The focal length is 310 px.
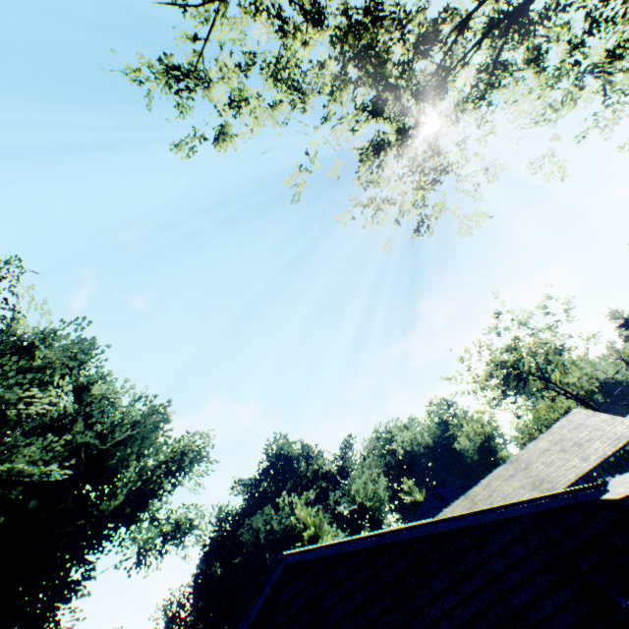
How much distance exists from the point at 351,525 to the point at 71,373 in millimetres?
38889

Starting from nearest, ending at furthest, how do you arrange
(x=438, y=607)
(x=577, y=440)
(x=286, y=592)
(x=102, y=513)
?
1. (x=438, y=607)
2. (x=286, y=592)
3. (x=577, y=440)
4. (x=102, y=513)

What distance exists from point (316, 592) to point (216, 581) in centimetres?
3733

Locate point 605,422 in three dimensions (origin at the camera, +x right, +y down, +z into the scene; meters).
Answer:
(13.54, 5.00, 14.62)

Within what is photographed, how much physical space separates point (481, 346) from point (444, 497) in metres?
19.2

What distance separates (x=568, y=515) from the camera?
5512mm

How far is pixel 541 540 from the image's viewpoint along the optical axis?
5816mm

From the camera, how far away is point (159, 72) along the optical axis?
418 inches

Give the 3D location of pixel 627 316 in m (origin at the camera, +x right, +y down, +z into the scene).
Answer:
(76.08, 0.60, 76.44)

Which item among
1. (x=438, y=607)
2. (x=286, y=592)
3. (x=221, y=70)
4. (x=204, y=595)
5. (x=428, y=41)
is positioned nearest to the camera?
(x=438, y=607)

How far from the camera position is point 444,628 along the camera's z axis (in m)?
5.96

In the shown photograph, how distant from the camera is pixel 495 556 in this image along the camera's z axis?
6.03 meters

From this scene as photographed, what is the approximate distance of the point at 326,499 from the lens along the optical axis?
148ft

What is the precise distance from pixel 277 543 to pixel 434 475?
51.7 metres

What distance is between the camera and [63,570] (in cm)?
2738

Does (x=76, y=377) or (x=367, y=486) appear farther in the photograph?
(x=367, y=486)

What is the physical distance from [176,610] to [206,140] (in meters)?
47.7

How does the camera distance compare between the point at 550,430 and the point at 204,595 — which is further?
the point at 204,595

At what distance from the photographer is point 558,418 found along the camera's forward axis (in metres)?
75.8

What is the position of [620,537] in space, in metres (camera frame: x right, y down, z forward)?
(4.89, 3.56, 5.03)

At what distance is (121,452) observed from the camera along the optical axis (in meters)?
27.4

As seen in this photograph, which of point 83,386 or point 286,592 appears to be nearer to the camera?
point 286,592

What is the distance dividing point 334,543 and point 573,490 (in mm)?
4781
